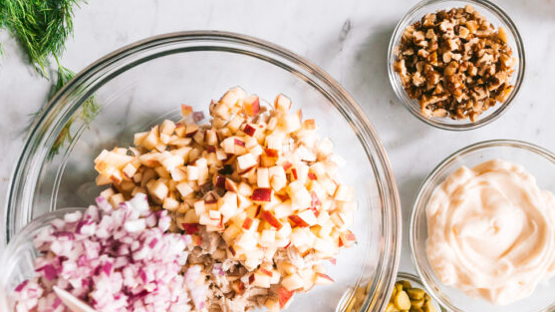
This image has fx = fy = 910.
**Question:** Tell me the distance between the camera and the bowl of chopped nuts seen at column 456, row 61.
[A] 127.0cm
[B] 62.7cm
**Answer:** [B]

